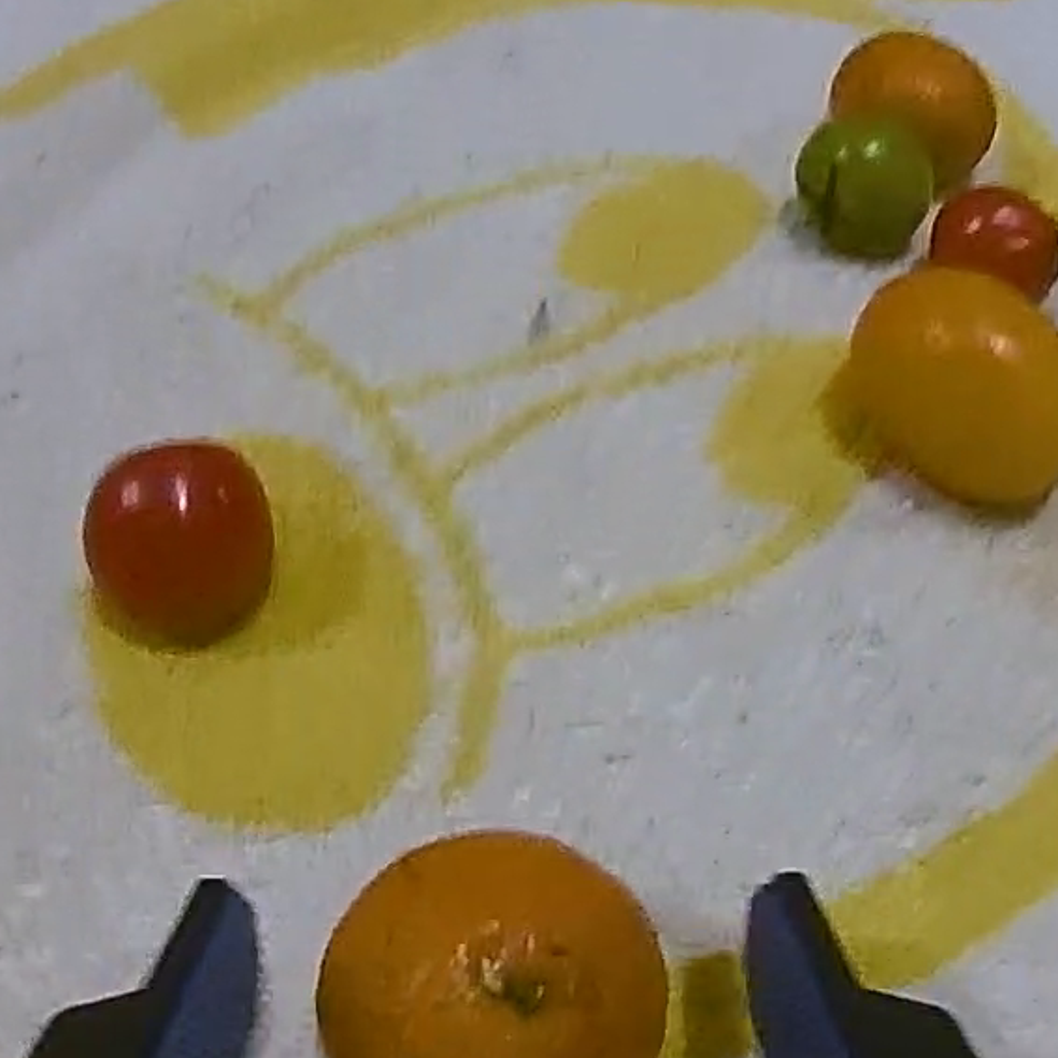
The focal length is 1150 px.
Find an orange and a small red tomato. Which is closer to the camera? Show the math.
Orange: pixel (496, 980), depth ~ 11.1 cm
Small red tomato: pixel (174, 533), depth ~ 15.8 cm
Compare the depths: 11.1 < 15.8
Answer: orange
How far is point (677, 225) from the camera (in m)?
0.23
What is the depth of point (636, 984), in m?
0.12
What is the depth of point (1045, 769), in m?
0.15
